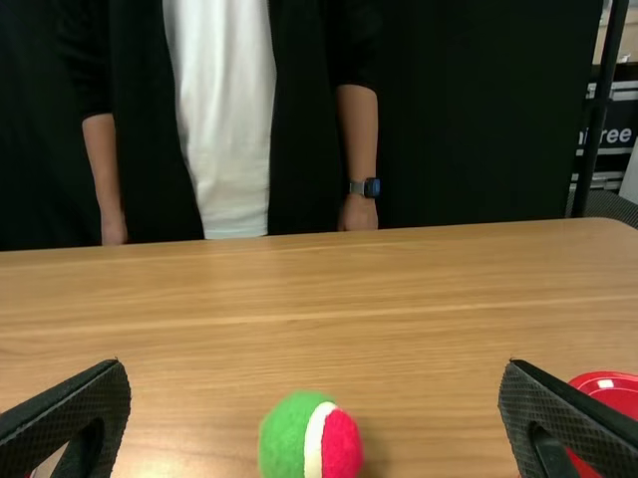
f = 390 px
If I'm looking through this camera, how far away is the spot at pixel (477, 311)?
416 mm
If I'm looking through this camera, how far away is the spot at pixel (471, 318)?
406 mm
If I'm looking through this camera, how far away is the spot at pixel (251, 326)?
423 mm
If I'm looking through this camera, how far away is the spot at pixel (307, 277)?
509 mm
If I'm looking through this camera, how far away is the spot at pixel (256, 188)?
665 mm
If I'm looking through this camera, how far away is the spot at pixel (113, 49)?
580 mm
